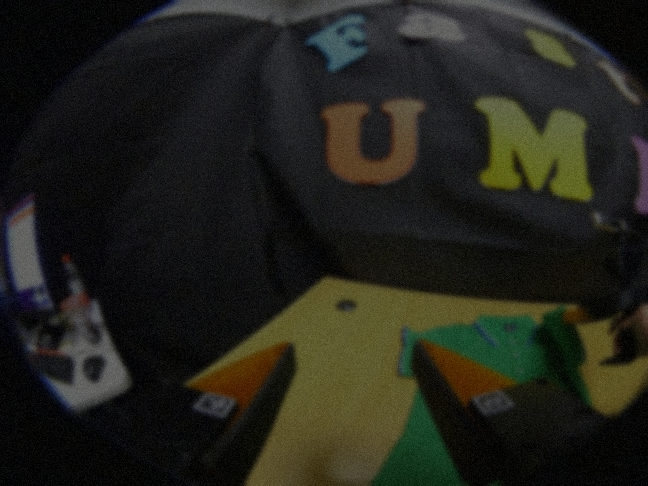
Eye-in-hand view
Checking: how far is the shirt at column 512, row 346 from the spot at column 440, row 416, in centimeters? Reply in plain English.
Roughly 43.1 cm in a straight line.
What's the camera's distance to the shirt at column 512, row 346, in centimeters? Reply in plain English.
The camera is 31.8 cm from the shirt at column 512, row 346.
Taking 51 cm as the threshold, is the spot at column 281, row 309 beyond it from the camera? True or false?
True
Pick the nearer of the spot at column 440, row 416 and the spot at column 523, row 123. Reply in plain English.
Pretty sure it's the spot at column 440, row 416.
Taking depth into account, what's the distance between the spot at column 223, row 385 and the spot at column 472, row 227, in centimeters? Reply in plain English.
approx 59.9 cm
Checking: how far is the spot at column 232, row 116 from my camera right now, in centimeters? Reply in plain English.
That's 63.2 cm.
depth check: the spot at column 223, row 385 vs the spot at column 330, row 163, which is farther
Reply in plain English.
It would be the spot at column 330, row 163.
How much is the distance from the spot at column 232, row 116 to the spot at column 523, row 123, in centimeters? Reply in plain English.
About 84.9 cm apart.
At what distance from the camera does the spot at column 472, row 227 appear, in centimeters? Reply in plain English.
50.1 cm, roughly.
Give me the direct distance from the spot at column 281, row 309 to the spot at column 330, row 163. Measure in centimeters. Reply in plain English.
Best guess: 64.6 cm.
